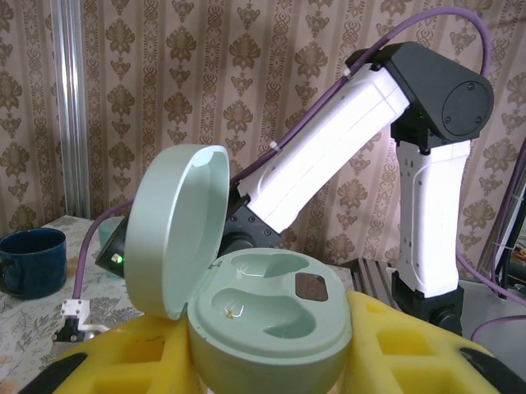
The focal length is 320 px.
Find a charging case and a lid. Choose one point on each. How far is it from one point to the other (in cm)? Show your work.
Charging case: at (265, 336), depth ≈ 6.3 cm
Lid: at (191, 230), depth ≈ 8.5 cm
Offset in the image plane ≈ 2.7 cm
Depth offset = 8.5 - 6.3 = 2.2 cm
Distance = sqrt(offset in the image plane^2 + depth offset^2) = sqrt(2.7^2 + 2.2^2) = 3.5 cm
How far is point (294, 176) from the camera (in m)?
0.31
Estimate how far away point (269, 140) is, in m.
0.72
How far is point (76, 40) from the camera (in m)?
0.71
